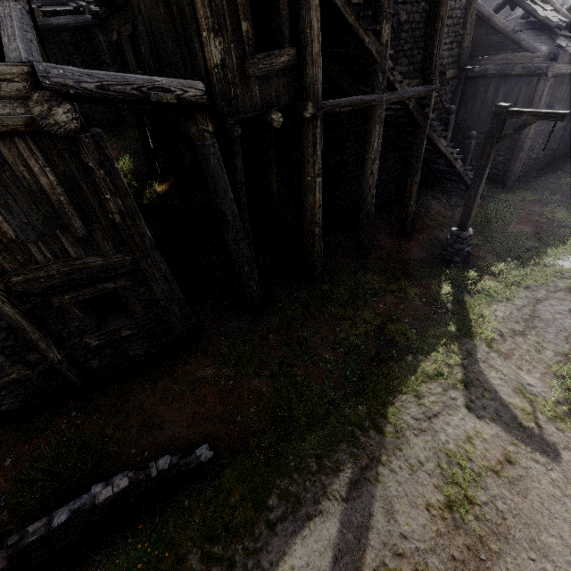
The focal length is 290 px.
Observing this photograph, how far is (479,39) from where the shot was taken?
1384 centimetres

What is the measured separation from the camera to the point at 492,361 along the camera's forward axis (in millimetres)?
6680

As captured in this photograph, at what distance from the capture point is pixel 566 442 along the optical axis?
5.23 metres

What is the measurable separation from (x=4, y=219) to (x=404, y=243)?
1158 cm

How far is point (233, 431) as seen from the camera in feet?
18.8

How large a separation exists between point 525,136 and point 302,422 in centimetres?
1666

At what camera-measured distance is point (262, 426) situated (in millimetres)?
5668

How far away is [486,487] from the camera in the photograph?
473cm

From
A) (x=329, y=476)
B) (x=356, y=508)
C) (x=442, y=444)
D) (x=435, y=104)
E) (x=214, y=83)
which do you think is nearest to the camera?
(x=356, y=508)

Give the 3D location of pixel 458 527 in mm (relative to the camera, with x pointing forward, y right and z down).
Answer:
(4324, 2615, 3669)

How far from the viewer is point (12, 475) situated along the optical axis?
5.16m

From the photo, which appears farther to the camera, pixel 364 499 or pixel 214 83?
pixel 214 83

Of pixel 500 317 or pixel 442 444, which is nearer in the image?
pixel 442 444

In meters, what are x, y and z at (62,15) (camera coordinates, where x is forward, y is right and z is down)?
(15.69, -12.28, -14.83)

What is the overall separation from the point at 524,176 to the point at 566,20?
7047 mm

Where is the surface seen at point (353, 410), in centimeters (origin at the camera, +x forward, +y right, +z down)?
(593, 142, 261)

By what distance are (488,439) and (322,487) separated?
3.27 meters

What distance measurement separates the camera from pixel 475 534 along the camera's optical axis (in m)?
4.25

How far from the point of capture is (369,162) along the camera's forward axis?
8.81 meters

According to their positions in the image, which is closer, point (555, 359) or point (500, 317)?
point (555, 359)

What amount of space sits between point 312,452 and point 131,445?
3506 millimetres

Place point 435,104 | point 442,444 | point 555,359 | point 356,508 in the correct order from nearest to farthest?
point 356,508, point 442,444, point 555,359, point 435,104

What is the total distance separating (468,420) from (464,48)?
46.8 feet
